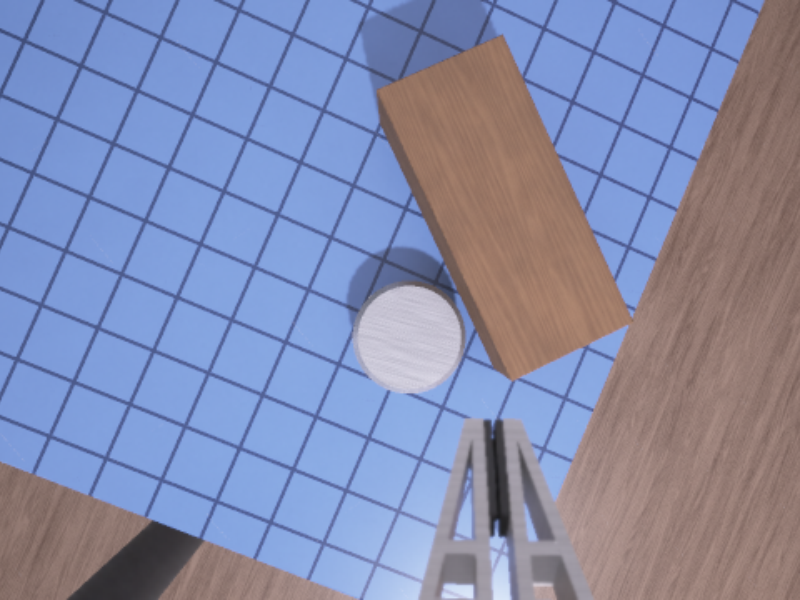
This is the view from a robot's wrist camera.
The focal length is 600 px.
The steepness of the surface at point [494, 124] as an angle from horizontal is 0°.
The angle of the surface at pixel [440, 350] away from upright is 90°.
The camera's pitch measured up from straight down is 0°.
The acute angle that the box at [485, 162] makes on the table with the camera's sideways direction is 65°.
